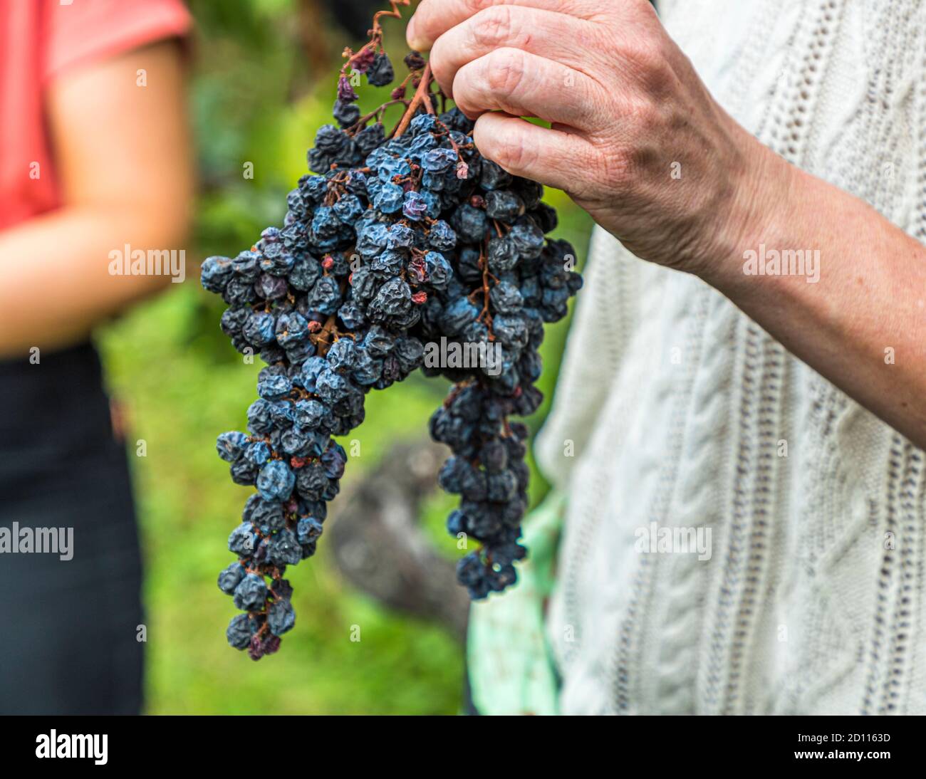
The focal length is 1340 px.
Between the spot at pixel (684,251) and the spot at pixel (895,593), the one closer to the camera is the spot at pixel (684,251).
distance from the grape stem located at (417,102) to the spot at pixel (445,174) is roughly 0.044 meters
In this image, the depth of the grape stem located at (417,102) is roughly 0.563 meters.
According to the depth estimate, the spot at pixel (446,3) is 0.552 meters from the camera.
